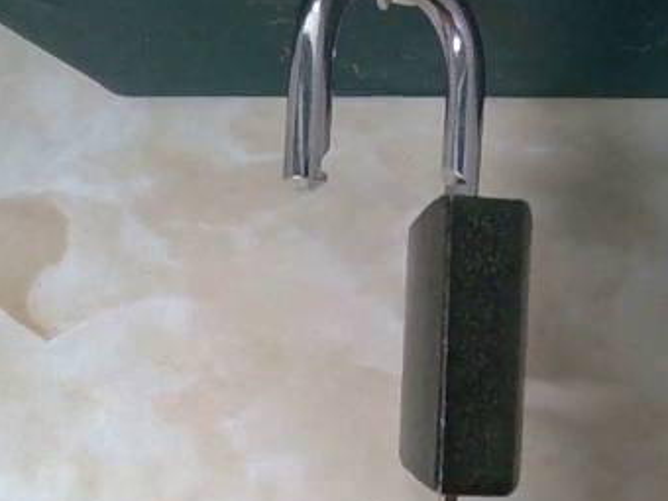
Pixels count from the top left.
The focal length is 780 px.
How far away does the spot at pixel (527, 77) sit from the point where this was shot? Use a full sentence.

Looking through the camera, the spot at pixel (527, 77) is about 11.9 cm away.

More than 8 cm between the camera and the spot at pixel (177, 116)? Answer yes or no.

yes

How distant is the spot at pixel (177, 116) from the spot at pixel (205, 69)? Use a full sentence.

Measured in 3D, the distance from the spot at pixel (205, 69) to the spot at pixel (177, 116) is 2.0 cm.

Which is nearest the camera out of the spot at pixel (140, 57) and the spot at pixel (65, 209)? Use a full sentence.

Comparing the spot at pixel (140, 57) and the spot at pixel (65, 209), the smaller distance from the camera belongs to the spot at pixel (140, 57).

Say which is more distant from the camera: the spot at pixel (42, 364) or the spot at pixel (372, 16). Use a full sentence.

Out of the spot at pixel (42, 364) and the spot at pixel (372, 16), the one further from the camera is the spot at pixel (42, 364).

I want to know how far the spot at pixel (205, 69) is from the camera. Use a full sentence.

Looking through the camera, the spot at pixel (205, 69) is about 14.0 cm away.

